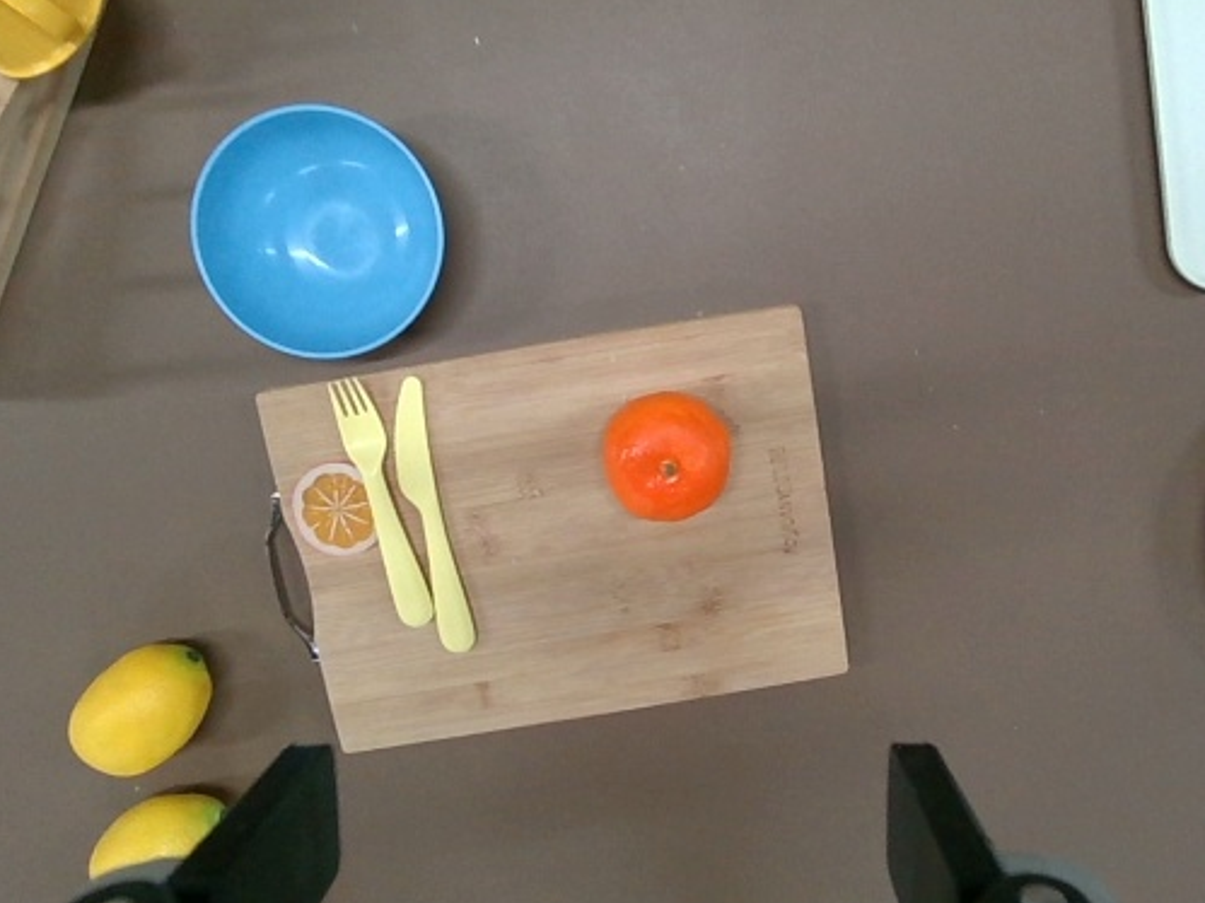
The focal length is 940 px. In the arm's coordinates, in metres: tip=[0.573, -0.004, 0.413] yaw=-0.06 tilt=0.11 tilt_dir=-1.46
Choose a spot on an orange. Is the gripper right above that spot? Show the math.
Orange: pixel (662, 443)
Spot straight below the gripper: (643, 381)
Error right in the picture ≈ 0.010 m
Error up in the picture ≈ -0.024 m
Picture right, in the arm's axes = (cos(yaw), sin(yaw)) = (cos(-0.06), sin(-0.06)) = (0.998, -0.060)
Picture up, in the arm's axes = (-sin(yaw), cos(yaw)) = (0.060, 0.998)
Move = error right × picture right + error up × picture up = 0.010 × (0.998, -0.060) + (-0.024) × (0.060, 0.998) = (0.009, -0.025) m
New position = tip + move = (0.573, -0.004) + (0.009, -0.025) = (0.582, -0.029) m
Distance to move = √(0.009² + (-0.025)²) = 0.027 m
Lined up (within 0.02 m)? 0.027 ≥ 0.02, so no
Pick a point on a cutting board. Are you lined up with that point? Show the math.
Cutting board: pixel (604, 607)
Spot straight below the gripper: (643, 381)
Error right in the picture ≈ -0.028 m
Error up in the picture ≈ -0.142 m
Picture right, in the arm's axes = (cos(yaw), sin(yaw)) = (cos(-0.06), sin(-0.06)) = (0.998, -0.060)
Picture up, in the arm's axes = (-sin(yaw), cos(yaw)) = (0.060, 0.998)
Move = error right × picture right + error up × picture up = -0.028 × (0.998, -0.060) + (-0.142) × (0.060, 0.998) = (-0.036, -0.140) m
New position = tip + move = (0.573, -0.004) + (-0.036, -0.140) = (0.537, -0.144) m
Distance to move = √((-0.036)² + (-0.140)²) = 0.145 m
Lined up (within 0.02 m)? 0.145 ≥ 0.02, so no
